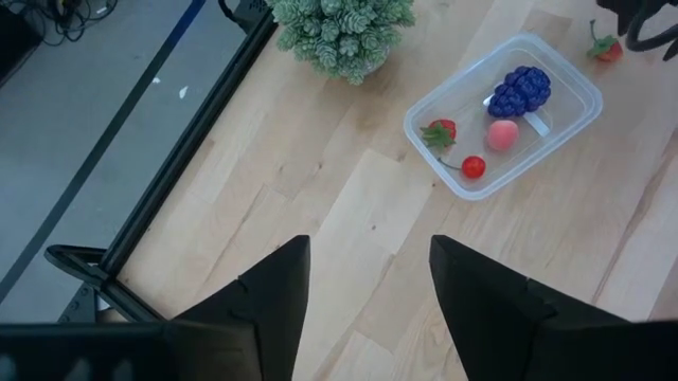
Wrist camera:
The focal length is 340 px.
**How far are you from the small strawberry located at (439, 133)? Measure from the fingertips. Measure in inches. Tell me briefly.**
Measured from the fingertips, the small strawberry located at (439, 133) is 11.7 inches away.

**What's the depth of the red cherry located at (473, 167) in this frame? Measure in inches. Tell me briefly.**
From the lens, the red cherry located at (473, 167) is about 14.6 inches away.

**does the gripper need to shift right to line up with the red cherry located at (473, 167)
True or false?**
true

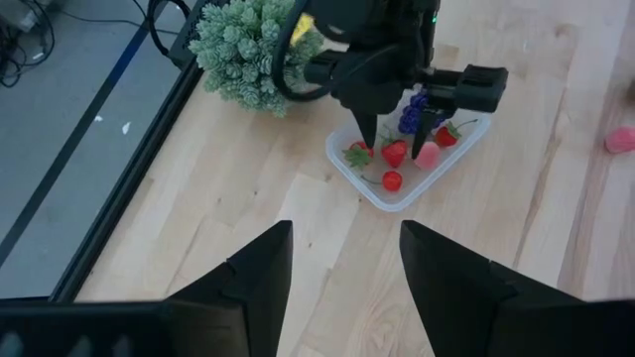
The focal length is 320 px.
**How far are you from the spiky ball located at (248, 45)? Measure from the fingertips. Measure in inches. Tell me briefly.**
Measured from the fingertips, the spiky ball located at (248, 45) is 11.5 inches away.

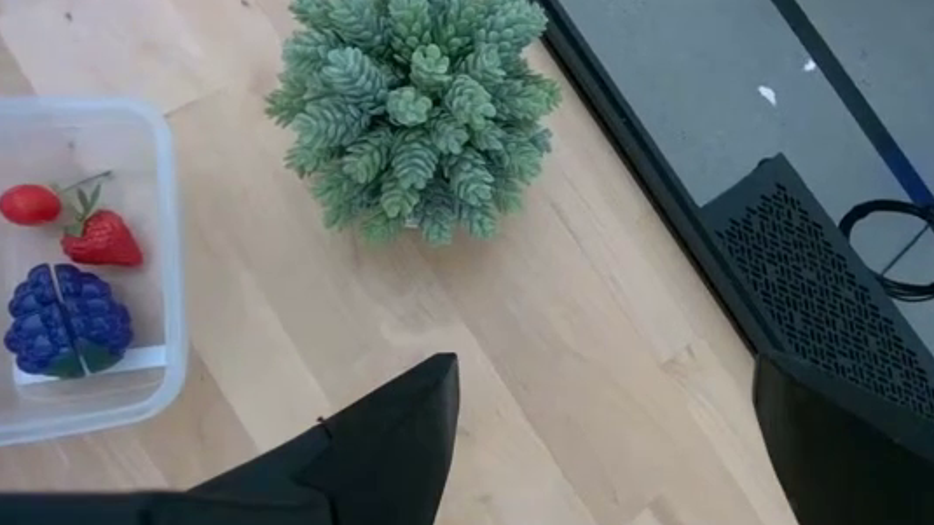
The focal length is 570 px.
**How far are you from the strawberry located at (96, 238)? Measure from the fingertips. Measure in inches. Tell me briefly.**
Measured from the fingertips, the strawberry located at (96, 238) is 13.0 inches away.

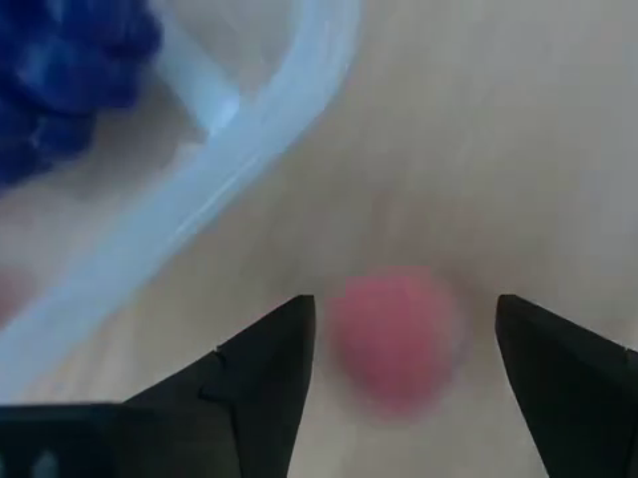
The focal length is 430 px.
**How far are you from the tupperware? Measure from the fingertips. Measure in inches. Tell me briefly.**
Measured from the fingertips, the tupperware is 2.4 inches away.

